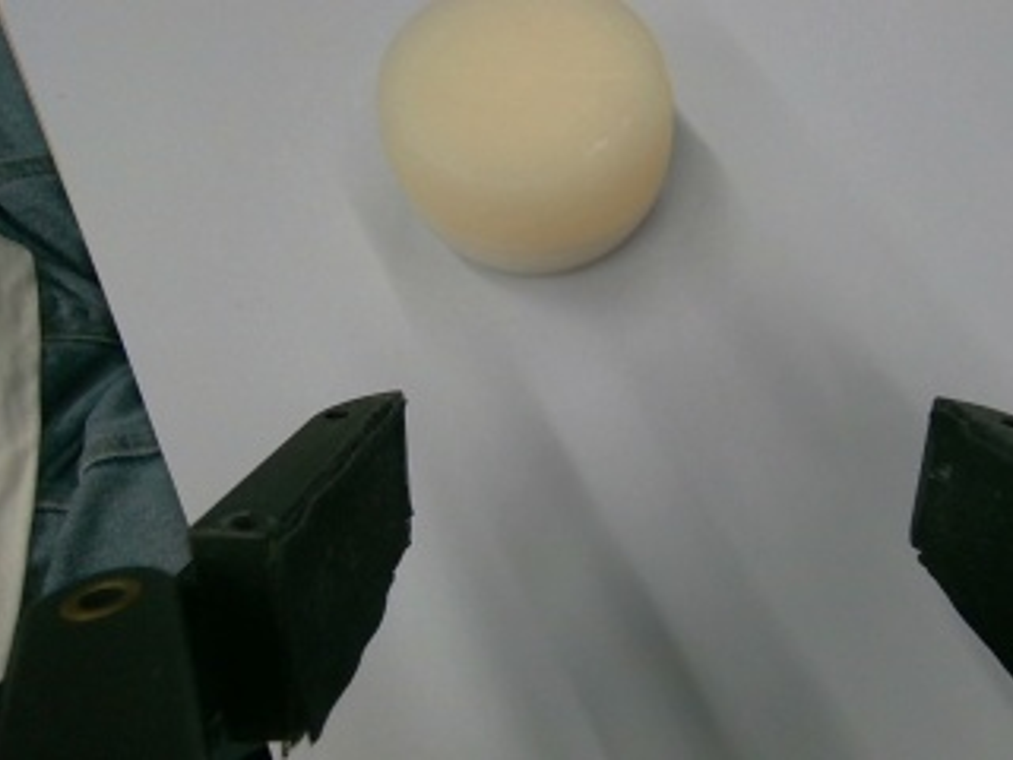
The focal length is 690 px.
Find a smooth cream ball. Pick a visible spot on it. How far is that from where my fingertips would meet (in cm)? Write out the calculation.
Where the fingertips would meet: pixel (648, 419), depth ~ 11.2 cm
Smooth cream ball: pixel (523, 99), depth ~ 14.2 cm
Forward = object depth - fingertip depth = 14.2 - 11.2 = 3.0 cm
Right of the fingertips ~ -2.3 cm
Down from the fingertips ~ -6.4 cm
Total distance = sqrt(forward**2 + right**2 + down**2) = sqrt(3.0**2 + (-2.3)**2 + (-6.4)**2) = 7.4 cm
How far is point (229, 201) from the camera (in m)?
0.180
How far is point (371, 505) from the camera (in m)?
0.082
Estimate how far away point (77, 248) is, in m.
0.327
